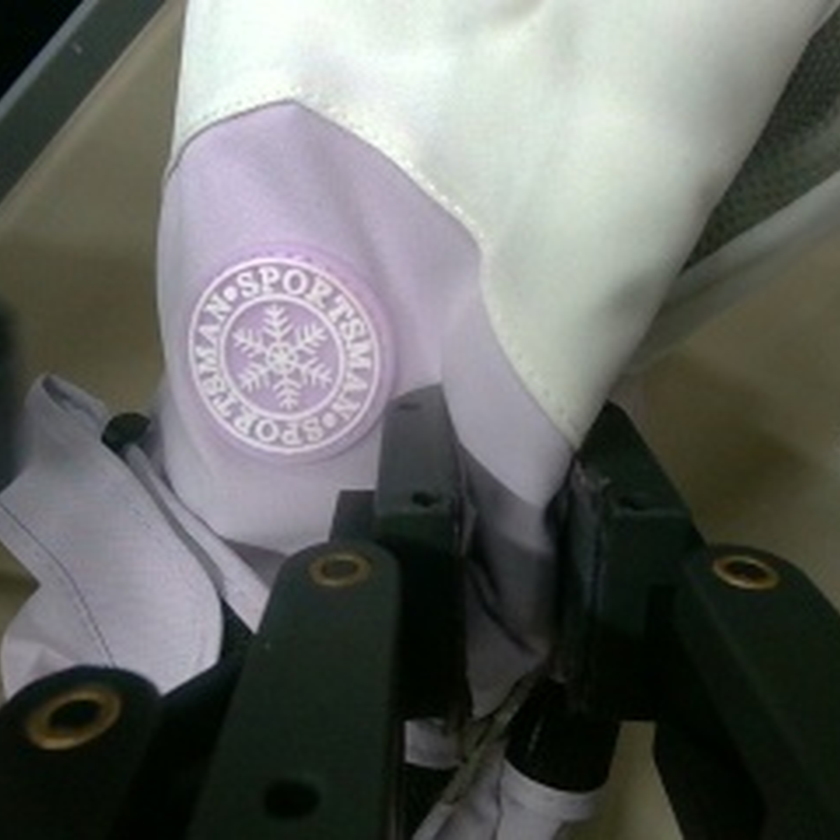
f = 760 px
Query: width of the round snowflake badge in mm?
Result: 23 millimeters.
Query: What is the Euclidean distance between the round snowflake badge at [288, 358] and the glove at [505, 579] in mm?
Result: 36 millimeters.
